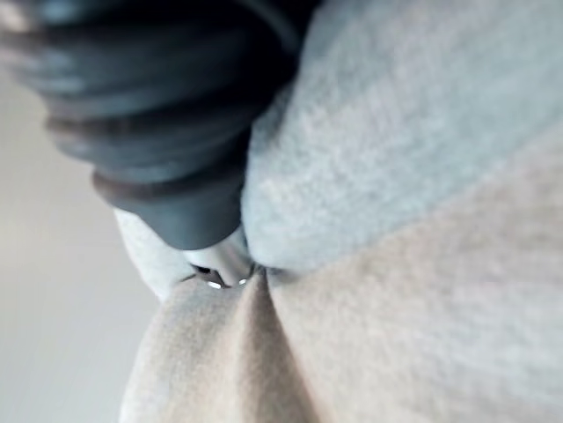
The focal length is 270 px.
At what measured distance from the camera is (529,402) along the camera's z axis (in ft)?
0.122

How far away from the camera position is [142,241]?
0.095m

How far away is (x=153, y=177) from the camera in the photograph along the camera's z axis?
0.067 metres

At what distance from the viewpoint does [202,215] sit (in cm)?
7.5

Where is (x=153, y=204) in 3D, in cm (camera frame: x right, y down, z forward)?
(-3.2, -0.5, 7.0)

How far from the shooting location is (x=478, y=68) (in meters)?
0.039

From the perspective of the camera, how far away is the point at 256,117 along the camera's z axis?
6.5 centimetres

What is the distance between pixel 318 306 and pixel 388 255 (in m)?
0.024

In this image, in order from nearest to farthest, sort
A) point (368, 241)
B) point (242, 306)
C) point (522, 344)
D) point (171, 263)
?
1. point (522, 344)
2. point (368, 241)
3. point (242, 306)
4. point (171, 263)

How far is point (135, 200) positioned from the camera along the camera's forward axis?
0.070 meters

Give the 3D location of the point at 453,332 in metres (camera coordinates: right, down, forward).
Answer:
(0.030, 0.019, 0.045)

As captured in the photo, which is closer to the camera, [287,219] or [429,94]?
[429,94]

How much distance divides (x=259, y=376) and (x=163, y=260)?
0.187 ft

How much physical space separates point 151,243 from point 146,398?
0.051 meters

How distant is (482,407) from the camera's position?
1.61 inches

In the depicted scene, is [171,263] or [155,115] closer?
[155,115]

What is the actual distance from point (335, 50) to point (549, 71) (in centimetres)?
3.3

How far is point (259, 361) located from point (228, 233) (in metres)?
0.038

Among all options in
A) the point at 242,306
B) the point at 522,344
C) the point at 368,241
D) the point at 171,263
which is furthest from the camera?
the point at 171,263

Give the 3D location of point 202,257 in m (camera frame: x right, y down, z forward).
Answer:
(-0.024, 0.012, 0.089)

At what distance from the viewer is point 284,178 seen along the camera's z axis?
65 mm

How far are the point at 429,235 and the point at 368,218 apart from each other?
12mm

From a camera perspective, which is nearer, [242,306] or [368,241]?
[368,241]
